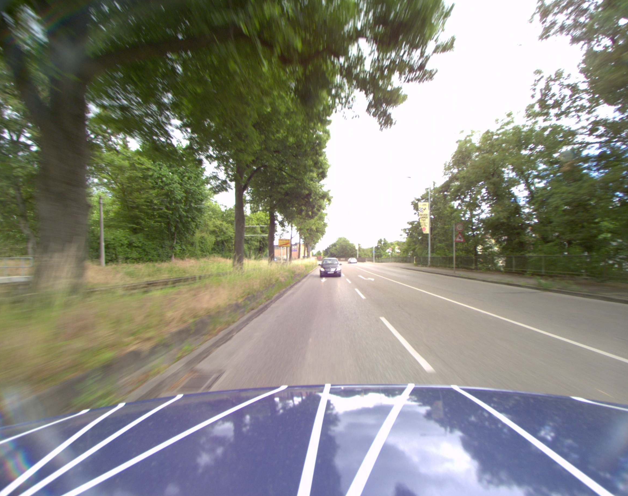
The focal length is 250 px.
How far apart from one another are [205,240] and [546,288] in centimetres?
3703

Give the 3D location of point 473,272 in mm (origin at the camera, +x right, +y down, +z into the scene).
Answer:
(12709, 1911, 18682)

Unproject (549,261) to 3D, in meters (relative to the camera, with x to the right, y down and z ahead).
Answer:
(13.66, 0.76, 13.40)

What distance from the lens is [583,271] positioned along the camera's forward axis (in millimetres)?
10650

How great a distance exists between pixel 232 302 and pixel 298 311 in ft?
6.90

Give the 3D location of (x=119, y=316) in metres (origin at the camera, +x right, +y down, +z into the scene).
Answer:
(-3.04, 1.09, 4.03)

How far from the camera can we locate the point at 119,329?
3.50m

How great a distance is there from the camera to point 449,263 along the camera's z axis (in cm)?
2327

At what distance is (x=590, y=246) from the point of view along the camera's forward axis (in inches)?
514

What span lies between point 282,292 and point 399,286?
250 inches

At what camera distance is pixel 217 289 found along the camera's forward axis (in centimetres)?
838

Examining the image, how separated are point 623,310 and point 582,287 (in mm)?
4138

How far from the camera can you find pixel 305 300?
9733mm

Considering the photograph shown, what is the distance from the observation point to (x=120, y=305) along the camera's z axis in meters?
4.11

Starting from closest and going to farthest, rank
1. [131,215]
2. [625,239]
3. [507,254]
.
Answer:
[625,239]
[507,254]
[131,215]

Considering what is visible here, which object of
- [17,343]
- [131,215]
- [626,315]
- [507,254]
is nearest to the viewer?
[17,343]

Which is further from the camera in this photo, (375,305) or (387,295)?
(387,295)

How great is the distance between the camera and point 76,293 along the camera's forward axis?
14.6 feet

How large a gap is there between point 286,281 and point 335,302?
4885mm

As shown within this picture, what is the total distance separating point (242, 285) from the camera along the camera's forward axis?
8.32 metres

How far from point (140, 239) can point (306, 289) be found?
732 inches

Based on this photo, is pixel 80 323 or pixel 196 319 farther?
pixel 196 319

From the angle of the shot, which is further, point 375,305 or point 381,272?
point 381,272
